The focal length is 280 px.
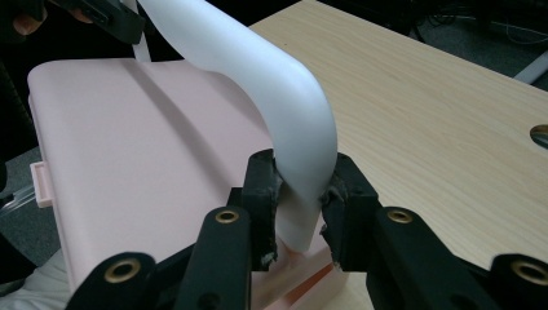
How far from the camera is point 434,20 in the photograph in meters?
1.626

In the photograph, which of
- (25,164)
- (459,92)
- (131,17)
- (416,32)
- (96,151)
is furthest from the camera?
(416,32)

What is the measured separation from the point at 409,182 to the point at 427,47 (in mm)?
299

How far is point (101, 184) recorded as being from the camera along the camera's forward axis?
0.100 m

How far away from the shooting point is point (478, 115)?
391mm

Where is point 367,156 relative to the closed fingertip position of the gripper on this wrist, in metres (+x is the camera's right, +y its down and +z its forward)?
(0.116, -0.003, 0.259)

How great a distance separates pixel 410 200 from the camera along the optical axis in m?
0.327

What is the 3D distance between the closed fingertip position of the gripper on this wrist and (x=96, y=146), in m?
0.089

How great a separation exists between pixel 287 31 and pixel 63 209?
0.574 m

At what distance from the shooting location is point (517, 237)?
0.289 metres

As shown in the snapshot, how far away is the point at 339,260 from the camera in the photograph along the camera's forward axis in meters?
0.077

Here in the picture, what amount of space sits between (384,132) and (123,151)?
0.351m

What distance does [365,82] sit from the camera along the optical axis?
0.460m

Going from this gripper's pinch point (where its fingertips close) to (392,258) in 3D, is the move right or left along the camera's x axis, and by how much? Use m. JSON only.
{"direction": "right", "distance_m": 0.017}

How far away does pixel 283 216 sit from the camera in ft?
0.313

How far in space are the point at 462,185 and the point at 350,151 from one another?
0.135 meters

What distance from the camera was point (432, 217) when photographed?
312mm

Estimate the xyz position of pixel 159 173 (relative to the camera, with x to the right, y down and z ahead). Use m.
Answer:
(-0.044, 0.007, 0.107)

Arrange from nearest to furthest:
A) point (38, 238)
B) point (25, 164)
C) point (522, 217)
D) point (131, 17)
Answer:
point (131, 17) < point (522, 217) < point (38, 238) < point (25, 164)

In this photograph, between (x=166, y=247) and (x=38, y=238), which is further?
(x=38, y=238)

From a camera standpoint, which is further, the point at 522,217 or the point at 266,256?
the point at 522,217

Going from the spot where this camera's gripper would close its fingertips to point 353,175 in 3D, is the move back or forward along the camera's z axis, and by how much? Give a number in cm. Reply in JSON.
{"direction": "back", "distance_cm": 2.8}

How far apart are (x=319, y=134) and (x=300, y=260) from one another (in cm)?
5.9

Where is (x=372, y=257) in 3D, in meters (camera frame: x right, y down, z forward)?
(0.026, 0.027, 0.074)

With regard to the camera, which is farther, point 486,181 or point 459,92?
point 459,92

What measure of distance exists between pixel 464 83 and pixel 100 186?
506mm

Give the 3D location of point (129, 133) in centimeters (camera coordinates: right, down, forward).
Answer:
(-7.0, -1.0, 13.6)
